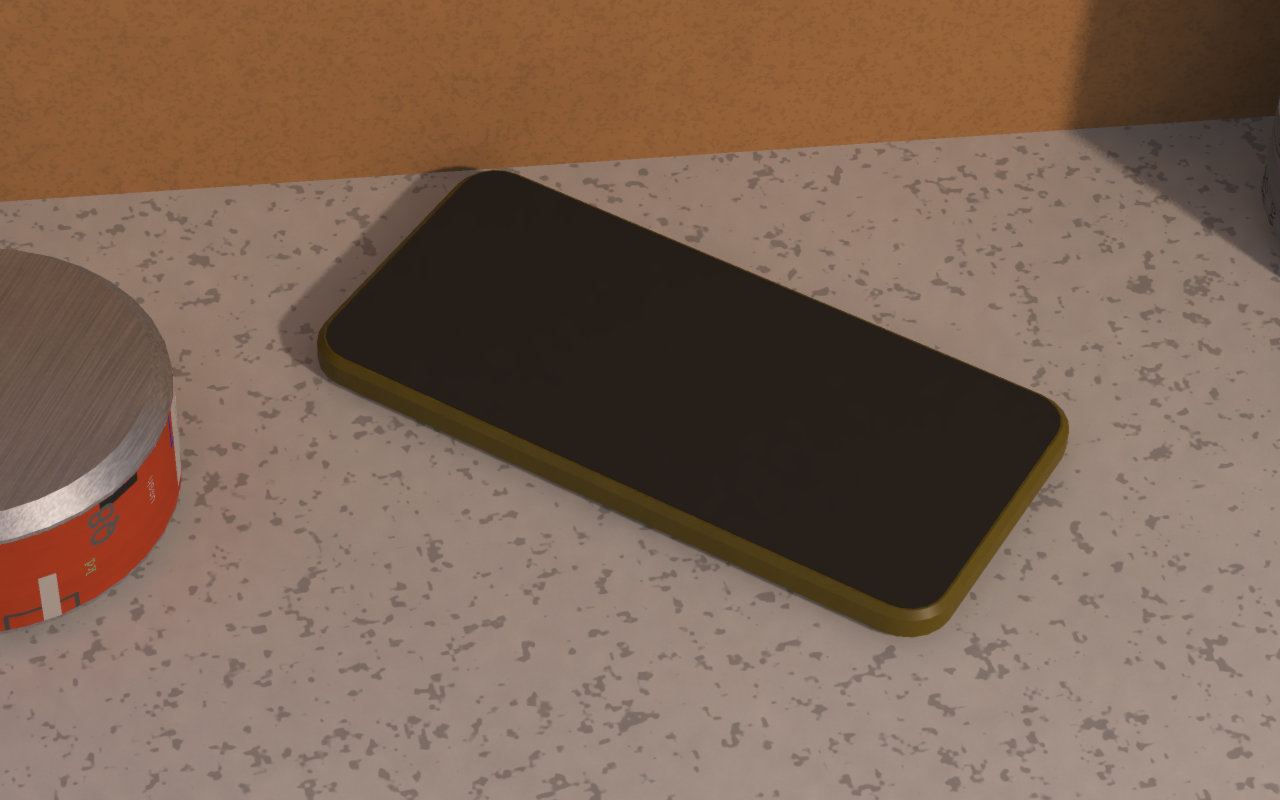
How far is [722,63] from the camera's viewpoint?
2.477 feet

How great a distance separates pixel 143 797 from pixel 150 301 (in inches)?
5.44

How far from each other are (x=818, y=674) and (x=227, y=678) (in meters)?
0.118

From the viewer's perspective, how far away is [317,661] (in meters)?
0.663

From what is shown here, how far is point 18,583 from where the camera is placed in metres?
0.651

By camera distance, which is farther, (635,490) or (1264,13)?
(1264,13)

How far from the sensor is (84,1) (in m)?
0.718

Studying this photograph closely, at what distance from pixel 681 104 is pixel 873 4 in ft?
0.164

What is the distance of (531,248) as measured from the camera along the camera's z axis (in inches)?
29.03

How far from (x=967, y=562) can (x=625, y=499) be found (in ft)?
0.236

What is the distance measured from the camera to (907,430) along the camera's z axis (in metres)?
0.701

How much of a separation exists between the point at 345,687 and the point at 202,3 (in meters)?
0.162

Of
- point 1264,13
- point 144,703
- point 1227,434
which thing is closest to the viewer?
point 144,703

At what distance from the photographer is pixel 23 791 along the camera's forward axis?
63.8 centimetres

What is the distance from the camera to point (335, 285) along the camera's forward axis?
73.9 centimetres

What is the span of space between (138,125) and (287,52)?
39 mm

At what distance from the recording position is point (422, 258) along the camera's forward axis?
28.90 inches

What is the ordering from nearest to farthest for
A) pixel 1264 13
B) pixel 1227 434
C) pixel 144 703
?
1. pixel 144 703
2. pixel 1227 434
3. pixel 1264 13

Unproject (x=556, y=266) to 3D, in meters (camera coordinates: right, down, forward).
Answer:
(-0.018, -0.030, 0.734)

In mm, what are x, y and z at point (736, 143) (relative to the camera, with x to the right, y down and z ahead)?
(23, -60, 773)

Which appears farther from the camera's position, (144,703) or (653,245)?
(653,245)

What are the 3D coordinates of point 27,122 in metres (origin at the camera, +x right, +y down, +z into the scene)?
(-0.137, -0.062, 0.740)
